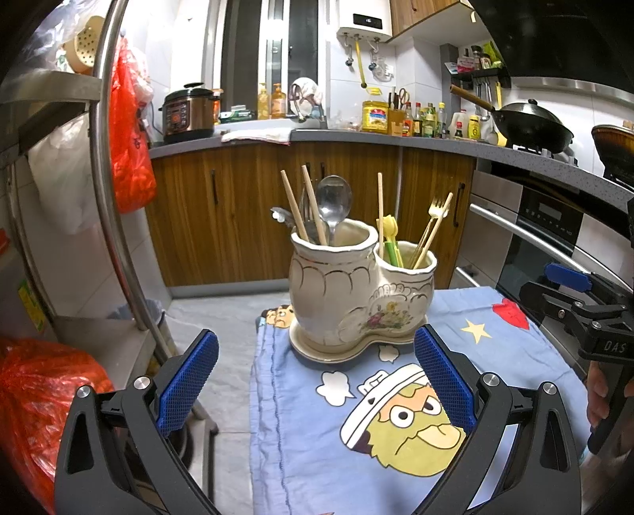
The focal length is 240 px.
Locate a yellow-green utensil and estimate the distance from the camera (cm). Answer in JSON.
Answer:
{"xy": [390, 237], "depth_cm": 29.4}

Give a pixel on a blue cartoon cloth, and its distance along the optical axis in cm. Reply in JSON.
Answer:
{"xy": [356, 420], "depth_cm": 20.6}

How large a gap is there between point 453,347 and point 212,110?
4.272 feet

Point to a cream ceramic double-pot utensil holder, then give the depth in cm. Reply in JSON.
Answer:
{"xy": [356, 293], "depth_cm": 22.1}

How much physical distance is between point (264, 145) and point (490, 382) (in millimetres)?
1023

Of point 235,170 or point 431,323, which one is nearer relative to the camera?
point 431,323

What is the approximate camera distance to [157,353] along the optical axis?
38.7cm

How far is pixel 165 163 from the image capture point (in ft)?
2.75

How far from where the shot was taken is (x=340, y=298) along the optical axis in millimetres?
219

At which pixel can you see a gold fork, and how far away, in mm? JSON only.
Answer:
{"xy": [436, 210], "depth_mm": 287}

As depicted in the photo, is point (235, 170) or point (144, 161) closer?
point (144, 161)

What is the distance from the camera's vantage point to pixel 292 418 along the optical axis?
0.21m

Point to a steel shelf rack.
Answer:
(106, 166)

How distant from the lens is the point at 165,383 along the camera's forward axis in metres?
0.07

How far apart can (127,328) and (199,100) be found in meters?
1.03

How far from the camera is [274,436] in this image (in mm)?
184

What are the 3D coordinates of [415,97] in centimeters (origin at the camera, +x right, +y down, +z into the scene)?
(58.8, -99.2, 114.2)

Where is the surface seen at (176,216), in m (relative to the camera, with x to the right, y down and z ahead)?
(-0.637, -0.205, 0.961)

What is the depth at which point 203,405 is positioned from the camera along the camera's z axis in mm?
678

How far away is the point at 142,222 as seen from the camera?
889mm

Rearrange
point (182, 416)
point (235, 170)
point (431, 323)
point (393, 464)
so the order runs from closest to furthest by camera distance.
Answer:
1. point (182, 416)
2. point (393, 464)
3. point (431, 323)
4. point (235, 170)

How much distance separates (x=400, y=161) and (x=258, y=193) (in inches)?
26.14

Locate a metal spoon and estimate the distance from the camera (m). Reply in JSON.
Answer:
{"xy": [334, 197], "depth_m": 0.249}
